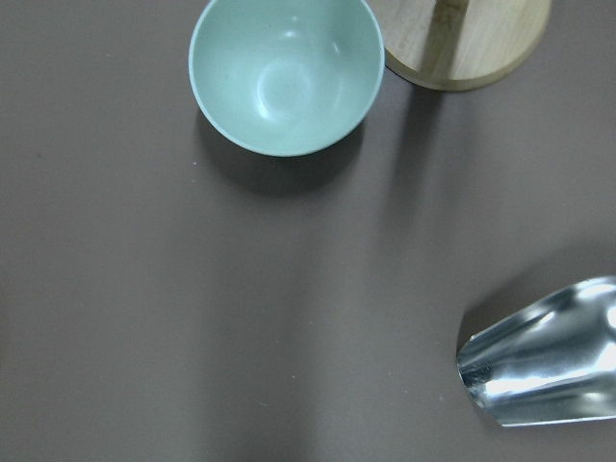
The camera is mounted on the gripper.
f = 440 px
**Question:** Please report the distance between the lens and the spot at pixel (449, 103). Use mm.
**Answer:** The spot at pixel (449, 103) sits about 352 mm away.

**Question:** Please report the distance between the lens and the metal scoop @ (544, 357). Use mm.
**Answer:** The metal scoop @ (544, 357) sits about 328 mm away.

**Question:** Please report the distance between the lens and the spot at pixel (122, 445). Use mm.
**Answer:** The spot at pixel (122, 445) sits about 355 mm away.

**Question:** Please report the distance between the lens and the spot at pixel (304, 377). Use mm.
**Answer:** The spot at pixel (304, 377) sits about 350 mm away.

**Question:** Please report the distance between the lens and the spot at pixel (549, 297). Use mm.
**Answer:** The spot at pixel (549, 297) sits about 325 mm away.

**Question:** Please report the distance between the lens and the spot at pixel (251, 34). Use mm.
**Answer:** The spot at pixel (251, 34) sits about 341 mm away.

